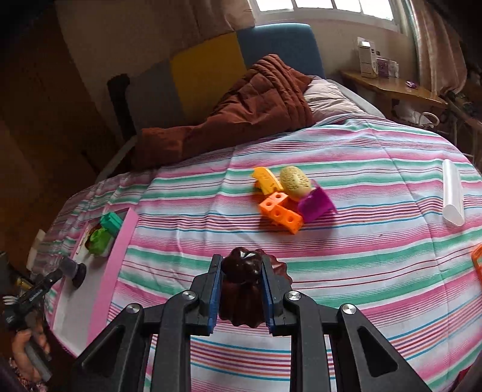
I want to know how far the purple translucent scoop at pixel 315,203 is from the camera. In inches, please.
8.3 in.
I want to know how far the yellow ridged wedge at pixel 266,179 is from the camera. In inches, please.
10.8 in.
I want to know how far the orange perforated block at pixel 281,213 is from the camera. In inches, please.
9.1 in.
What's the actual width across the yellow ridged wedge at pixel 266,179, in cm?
3.2 cm.
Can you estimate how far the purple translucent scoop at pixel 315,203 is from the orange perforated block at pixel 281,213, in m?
0.045 m.
